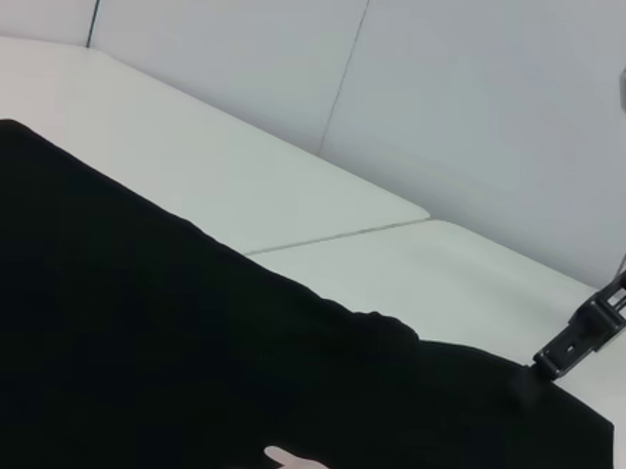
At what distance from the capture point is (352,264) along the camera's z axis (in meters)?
0.732

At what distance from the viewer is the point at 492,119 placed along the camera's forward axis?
37.77 inches

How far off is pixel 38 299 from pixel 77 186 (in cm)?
19.9

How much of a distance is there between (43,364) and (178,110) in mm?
622

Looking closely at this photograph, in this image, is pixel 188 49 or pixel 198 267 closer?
pixel 198 267

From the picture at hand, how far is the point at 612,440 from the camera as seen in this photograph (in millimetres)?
563

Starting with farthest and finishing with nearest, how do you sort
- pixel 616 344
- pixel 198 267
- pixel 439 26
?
pixel 439 26 > pixel 616 344 > pixel 198 267

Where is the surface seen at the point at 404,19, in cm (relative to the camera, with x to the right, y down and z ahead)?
(10.4, -24.5, 99.7)

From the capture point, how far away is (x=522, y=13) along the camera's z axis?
0.932m

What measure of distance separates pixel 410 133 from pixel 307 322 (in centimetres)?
47.6

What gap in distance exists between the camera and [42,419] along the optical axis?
1.310ft

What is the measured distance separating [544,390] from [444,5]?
0.526 meters

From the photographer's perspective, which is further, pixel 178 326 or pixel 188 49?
pixel 188 49

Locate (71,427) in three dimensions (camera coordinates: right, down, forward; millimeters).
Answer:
(-109, 87, 400)

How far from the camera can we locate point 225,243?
2.237 ft

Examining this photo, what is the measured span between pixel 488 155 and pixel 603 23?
0.177m

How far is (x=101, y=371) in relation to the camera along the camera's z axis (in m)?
0.451

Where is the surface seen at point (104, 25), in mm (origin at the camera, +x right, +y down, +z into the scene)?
(-280, -282, 1184)

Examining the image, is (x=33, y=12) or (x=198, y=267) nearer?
(x=198, y=267)

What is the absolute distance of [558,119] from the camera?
92.4 centimetres

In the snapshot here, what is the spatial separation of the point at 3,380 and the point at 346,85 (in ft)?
2.275

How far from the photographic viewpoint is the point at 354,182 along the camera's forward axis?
98.9 cm

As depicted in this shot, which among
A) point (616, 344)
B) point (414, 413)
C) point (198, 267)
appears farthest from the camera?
point (616, 344)
